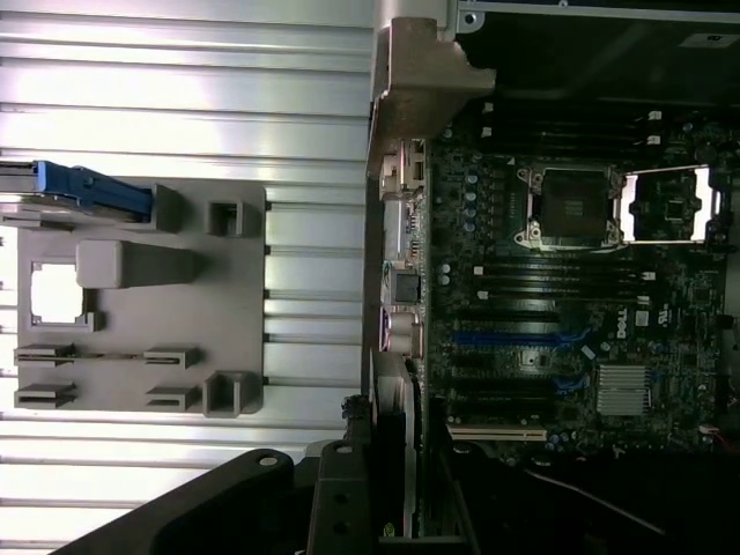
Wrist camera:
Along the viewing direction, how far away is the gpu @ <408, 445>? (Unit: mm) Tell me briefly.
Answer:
Along the camera's viewing axis, the gpu @ <408, 445> is 126 mm out.
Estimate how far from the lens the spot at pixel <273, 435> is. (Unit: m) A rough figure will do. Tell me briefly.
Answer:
From the viewpoint of this photo, the spot at pixel <273, 435> is 0.42 m away.
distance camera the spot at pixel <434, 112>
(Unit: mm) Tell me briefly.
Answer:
The z-distance from the camera to the spot at pixel <434, 112> is 119 mm.
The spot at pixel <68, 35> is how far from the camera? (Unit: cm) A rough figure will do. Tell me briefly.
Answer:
The camera sees the spot at pixel <68, 35> at a depth of 40 cm.
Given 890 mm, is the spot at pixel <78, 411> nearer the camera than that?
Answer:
yes
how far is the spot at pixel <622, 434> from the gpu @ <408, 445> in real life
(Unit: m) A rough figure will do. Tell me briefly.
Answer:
Straight-line distance, the gpu @ <408, 445> to the spot at pixel <622, 434>: 0.36 m.
